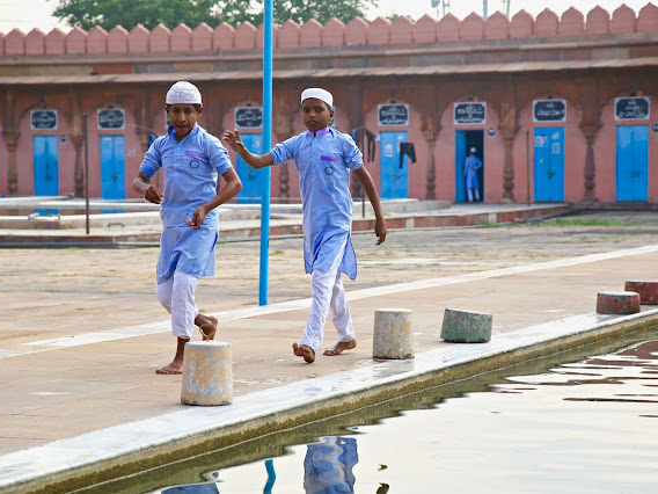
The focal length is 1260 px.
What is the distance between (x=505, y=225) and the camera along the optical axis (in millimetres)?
27942

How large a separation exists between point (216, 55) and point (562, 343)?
1115 inches

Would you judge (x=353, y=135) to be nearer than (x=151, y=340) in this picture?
No

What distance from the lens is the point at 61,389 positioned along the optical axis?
247 inches

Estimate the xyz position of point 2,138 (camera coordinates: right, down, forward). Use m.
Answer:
(-9.87, -3.28, 38.11)

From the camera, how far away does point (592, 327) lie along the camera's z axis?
8.85 m

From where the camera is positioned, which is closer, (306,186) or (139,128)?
(306,186)

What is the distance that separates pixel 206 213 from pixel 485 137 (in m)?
27.7

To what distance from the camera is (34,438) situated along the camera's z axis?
503 cm

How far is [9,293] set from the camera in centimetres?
1243

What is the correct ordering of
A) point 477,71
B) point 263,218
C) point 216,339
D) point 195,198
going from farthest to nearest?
point 477,71 > point 263,218 > point 216,339 > point 195,198

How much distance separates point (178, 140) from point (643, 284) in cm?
500

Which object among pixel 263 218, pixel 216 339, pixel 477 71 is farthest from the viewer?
pixel 477 71

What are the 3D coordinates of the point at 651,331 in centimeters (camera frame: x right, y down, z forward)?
(248, 65, 964)

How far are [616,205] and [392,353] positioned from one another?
26.1 metres

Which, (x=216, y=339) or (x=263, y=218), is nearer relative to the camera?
(x=216, y=339)

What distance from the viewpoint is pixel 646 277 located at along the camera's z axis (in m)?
13.2

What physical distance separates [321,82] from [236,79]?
2.37 m

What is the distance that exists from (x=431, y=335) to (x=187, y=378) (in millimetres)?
3098

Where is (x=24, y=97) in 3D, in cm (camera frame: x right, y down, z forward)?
(-913, -447, 3779)

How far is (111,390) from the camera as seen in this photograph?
20.4ft

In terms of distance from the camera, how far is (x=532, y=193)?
33.6 metres

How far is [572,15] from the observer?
3256 cm
